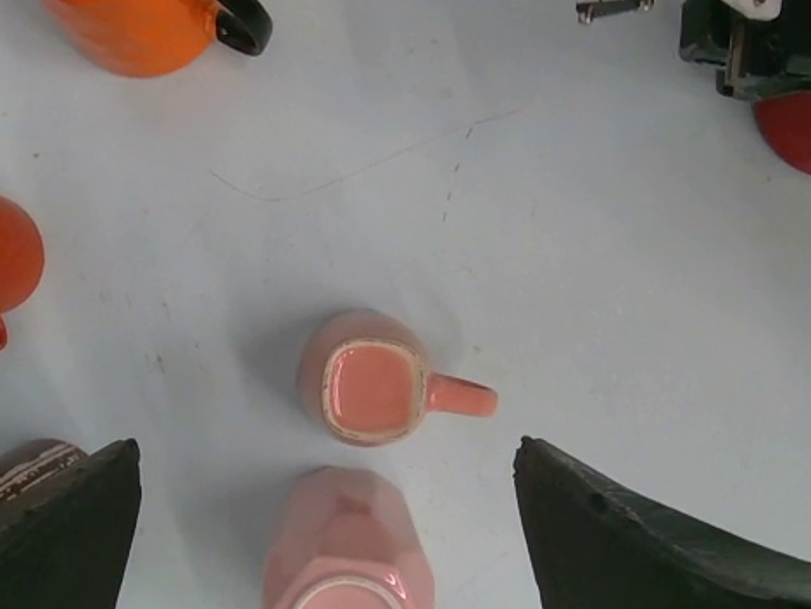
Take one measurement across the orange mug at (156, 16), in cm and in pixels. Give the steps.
Real size ≈ 9.4 cm
Edges: (56, 16), (268, 16)
Size in pixels = 268 - 56 = 212 px
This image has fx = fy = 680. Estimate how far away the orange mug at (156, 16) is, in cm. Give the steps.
Distance = focal length · real size / size in pixels = 680 · 9.4 / 212 = 30.2 cm
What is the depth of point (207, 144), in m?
0.35
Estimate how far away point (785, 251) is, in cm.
35.9
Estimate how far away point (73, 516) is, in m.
0.11
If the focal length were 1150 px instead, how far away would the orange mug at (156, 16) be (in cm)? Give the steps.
Distance = focal length · real size / size in pixels = 1150 · 9.4 / 212 = 51.0 cm
